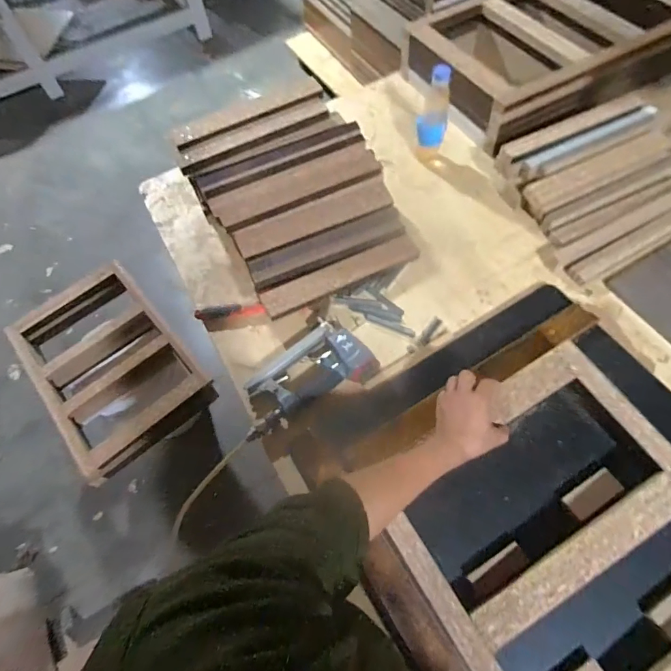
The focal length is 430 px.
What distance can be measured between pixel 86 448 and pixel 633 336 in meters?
1.25

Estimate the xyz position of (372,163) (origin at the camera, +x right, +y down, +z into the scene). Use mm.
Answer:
(71, -327, 822)

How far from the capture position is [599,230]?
818 millimetres

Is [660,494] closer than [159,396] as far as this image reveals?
Yes

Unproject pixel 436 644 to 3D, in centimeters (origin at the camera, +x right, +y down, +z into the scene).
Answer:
(12.6, 38.3, 53.6)

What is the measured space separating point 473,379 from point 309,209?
45.1 cm

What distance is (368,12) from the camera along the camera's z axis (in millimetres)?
2060

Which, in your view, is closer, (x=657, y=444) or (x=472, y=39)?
(x=657, y=444)

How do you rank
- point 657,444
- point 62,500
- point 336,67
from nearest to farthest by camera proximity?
point 657,444 < point 62,500 < point 336,67

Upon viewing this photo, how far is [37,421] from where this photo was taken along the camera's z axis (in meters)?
1.75

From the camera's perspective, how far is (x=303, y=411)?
27.93 inches

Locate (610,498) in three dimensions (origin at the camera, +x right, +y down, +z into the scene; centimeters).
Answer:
(37.3, 22.1, 58.5)

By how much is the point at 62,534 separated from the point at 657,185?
1.91m

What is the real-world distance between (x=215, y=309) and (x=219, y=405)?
3.057ft

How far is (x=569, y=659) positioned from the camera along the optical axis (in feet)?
1.75

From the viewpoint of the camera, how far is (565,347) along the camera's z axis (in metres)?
0.65

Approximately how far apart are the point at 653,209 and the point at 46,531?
1.91m

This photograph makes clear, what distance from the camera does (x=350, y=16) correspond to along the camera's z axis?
2.10 meters

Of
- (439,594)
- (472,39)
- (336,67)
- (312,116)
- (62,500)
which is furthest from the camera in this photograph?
(336,67)

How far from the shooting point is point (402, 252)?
84.9 centimetres

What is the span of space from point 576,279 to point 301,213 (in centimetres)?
52.6

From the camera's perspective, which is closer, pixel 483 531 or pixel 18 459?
pixel 483 531

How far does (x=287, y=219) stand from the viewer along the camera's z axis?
825 millimetres
